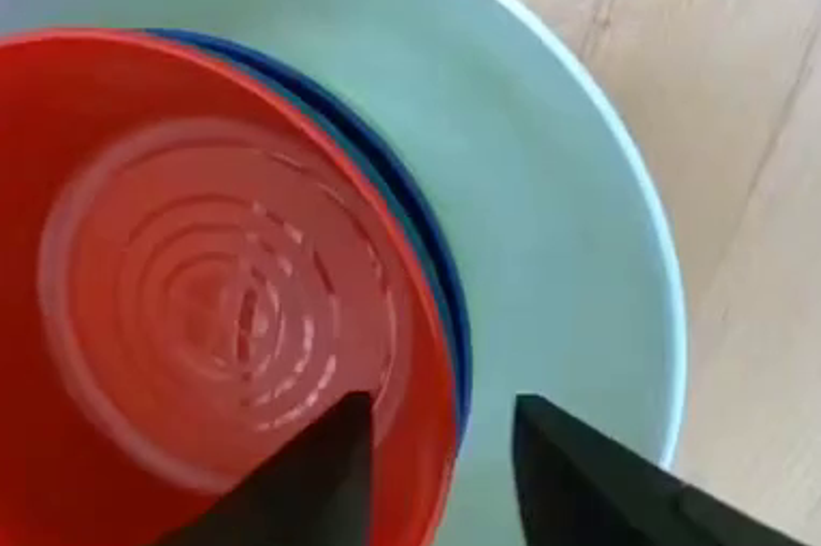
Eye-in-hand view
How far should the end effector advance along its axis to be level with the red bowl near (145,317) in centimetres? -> 3.8 cm
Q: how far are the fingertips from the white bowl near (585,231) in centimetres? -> 7.0 cm
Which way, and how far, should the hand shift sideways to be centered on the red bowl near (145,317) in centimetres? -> 5.8 cm left
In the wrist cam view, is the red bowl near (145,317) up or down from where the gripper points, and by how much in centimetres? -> 0.3 cm up
